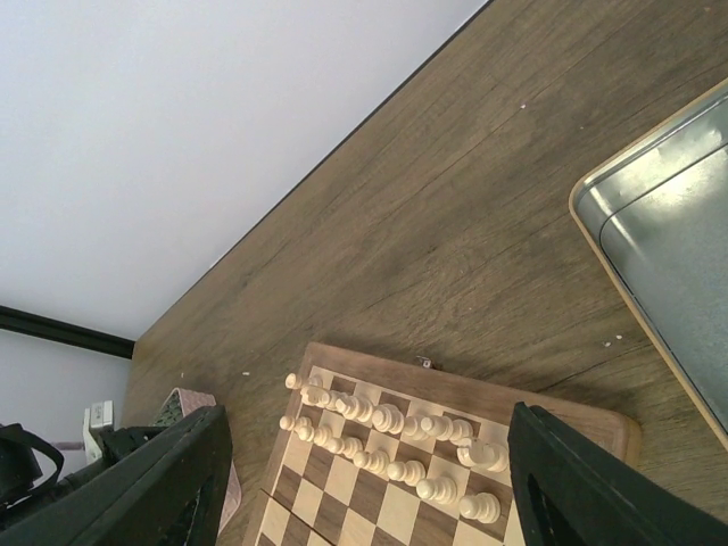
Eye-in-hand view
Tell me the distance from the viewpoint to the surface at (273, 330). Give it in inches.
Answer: 21.4 inches.
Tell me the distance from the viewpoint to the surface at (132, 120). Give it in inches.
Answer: 22.0 inches.
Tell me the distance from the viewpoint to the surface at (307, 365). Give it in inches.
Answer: 17.0 inches.
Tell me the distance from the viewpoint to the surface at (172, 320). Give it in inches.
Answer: 31.2 inches.
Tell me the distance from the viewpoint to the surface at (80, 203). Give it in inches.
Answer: 25.3 inches.
